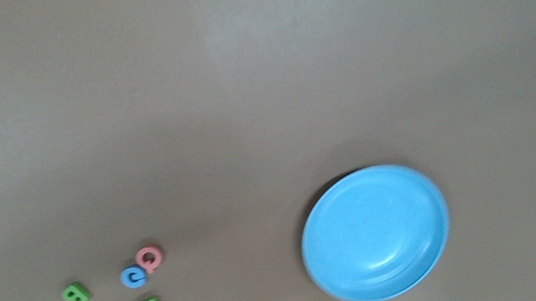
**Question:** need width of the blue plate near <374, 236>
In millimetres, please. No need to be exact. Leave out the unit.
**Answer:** 201

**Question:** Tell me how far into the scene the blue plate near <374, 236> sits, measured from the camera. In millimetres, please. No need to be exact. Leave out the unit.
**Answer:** 496

